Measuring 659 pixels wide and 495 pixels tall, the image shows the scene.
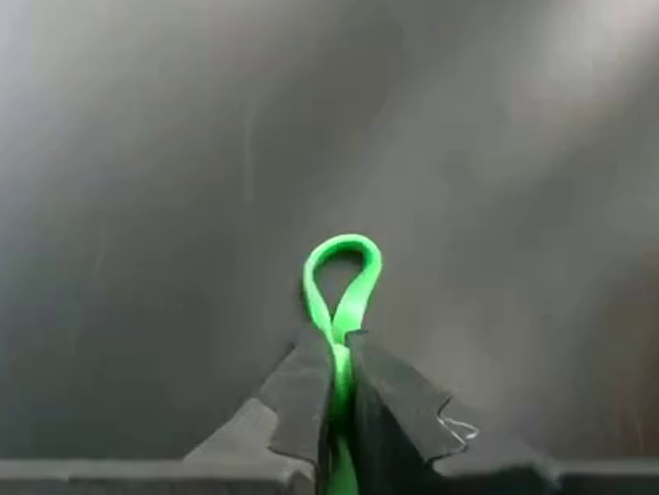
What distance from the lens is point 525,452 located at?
0.199ft

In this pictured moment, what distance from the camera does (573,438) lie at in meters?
0.11

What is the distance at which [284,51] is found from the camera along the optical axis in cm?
13.4

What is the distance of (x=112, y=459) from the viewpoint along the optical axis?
0.299 feet

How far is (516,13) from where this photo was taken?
0.503ft

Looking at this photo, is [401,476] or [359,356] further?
[359,356]

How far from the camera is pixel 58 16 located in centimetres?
12.6

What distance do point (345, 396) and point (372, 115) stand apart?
71mm

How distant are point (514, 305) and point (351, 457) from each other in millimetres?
51

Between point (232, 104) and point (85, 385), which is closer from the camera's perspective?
point (85, 385)

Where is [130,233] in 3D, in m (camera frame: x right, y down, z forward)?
(-0.043, -0.003, 0.108)

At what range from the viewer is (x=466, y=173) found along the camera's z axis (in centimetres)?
12.9

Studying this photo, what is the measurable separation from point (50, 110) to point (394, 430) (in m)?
0.10

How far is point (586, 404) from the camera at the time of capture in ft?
0.37

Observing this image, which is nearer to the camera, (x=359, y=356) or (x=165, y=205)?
(x=359, y=356)

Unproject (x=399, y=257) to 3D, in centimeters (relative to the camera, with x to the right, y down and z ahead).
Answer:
(1.5, 0.2, 11.7)

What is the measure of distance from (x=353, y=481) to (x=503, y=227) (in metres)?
0.07
